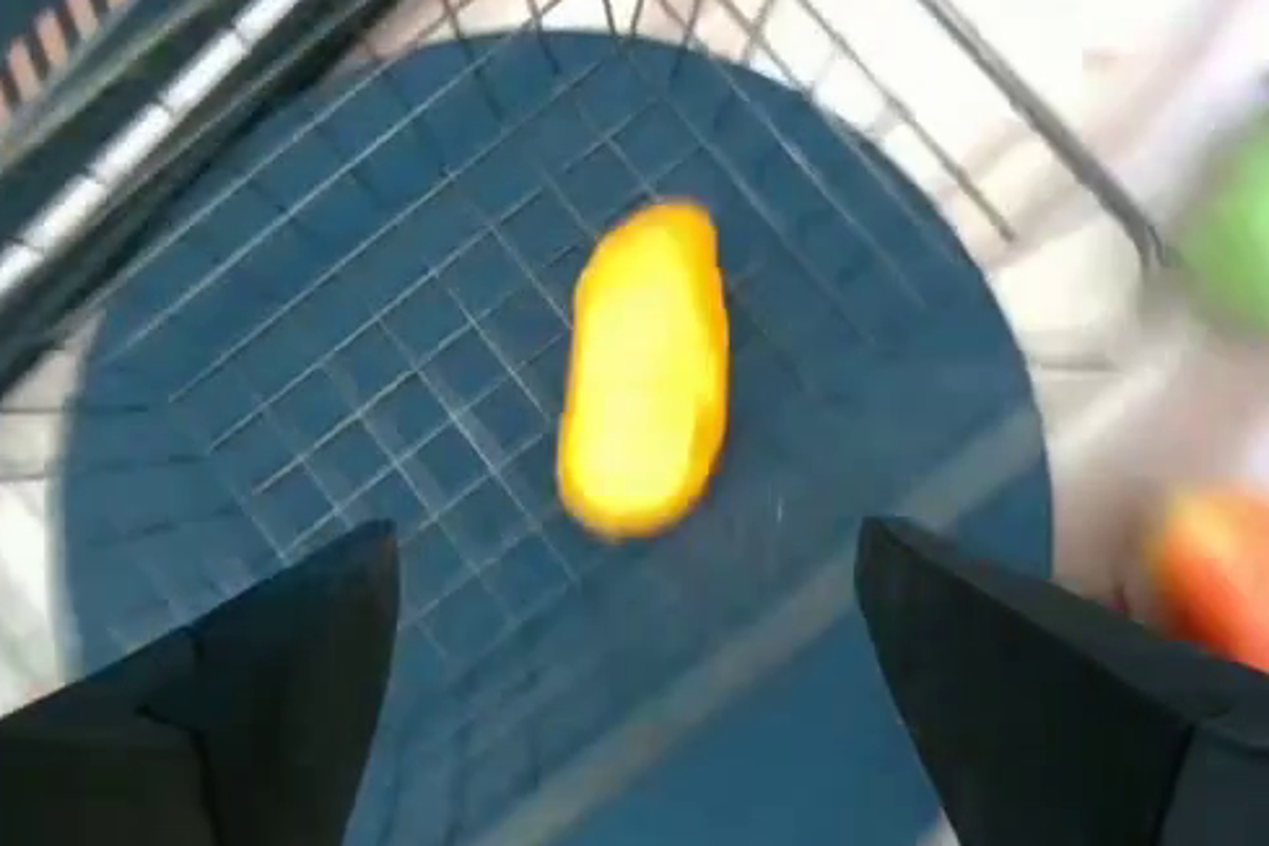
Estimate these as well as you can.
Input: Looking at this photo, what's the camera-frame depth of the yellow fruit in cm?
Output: 28.4 centimeters.
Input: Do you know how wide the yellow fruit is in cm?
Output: 5.6 centimeters.
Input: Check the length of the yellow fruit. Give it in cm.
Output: 11.8 centimeters.
